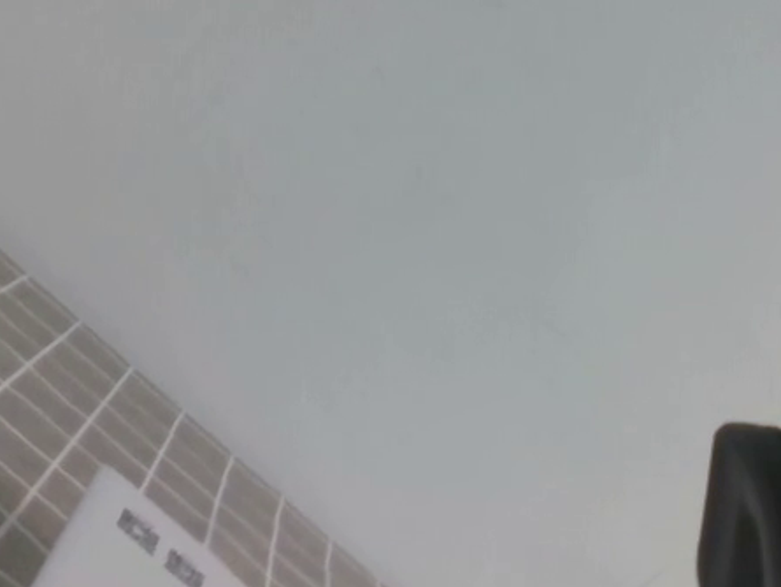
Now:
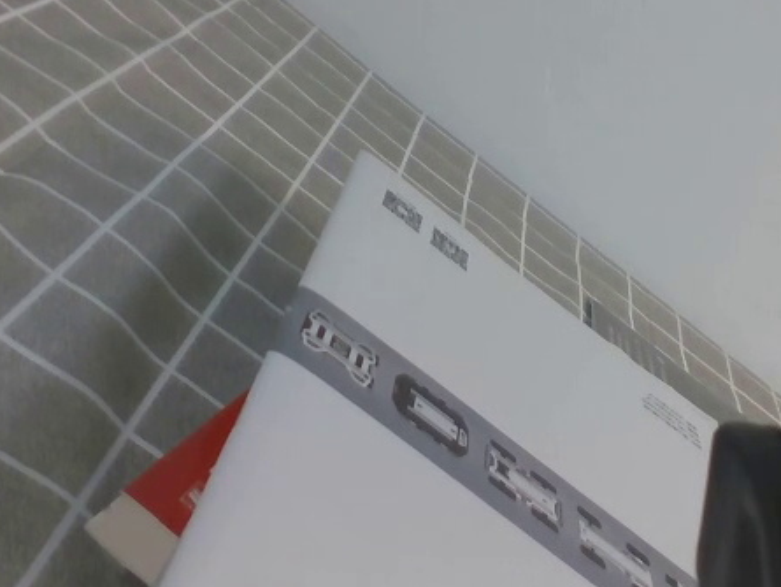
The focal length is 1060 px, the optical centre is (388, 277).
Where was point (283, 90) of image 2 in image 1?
[34, 387]
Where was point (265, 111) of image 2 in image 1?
[11, 410]
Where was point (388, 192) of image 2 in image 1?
[126, 511]
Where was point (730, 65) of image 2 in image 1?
[471, 384]
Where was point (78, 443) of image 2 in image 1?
out of view
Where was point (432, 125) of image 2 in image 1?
[190, 423]
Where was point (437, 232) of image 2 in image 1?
[174, 554]
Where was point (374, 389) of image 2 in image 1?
out of view
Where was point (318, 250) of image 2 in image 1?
[39, 580]
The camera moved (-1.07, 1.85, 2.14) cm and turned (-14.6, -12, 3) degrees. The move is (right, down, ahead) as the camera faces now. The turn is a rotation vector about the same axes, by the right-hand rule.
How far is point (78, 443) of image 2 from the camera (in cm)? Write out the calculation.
Same point in image 1: out of view, so can't triangulate
Depth by eye ≈ 30.1 cm
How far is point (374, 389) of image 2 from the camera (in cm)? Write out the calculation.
Same point in image 1: out of view, so can't triangulate
Depth by eye ≈ 31.4 cm
